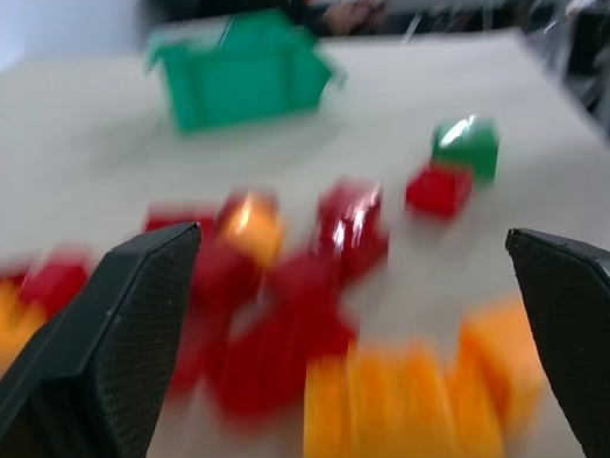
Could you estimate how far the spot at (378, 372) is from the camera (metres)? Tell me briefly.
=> It's 0.155m away.
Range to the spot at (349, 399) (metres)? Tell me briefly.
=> The camera is 0.150m from the spot at (349, 399).
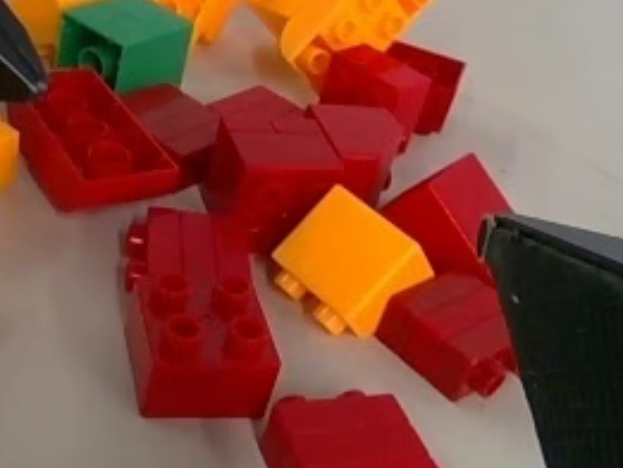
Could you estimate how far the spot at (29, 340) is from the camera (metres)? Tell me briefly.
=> It's 0.230m away.
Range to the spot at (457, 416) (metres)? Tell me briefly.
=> The camera is 0.253m from the spot at (457, 416).
